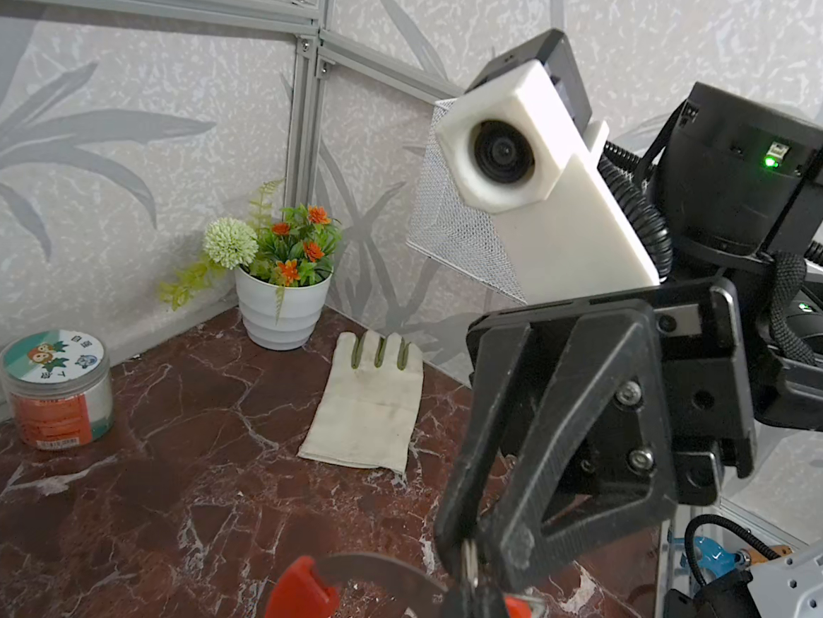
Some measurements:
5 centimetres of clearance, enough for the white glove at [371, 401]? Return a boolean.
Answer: False
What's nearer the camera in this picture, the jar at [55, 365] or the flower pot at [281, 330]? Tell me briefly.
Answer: The jar is nearer.
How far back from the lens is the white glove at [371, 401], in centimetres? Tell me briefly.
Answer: I'd estimate 66.5 centimetres.
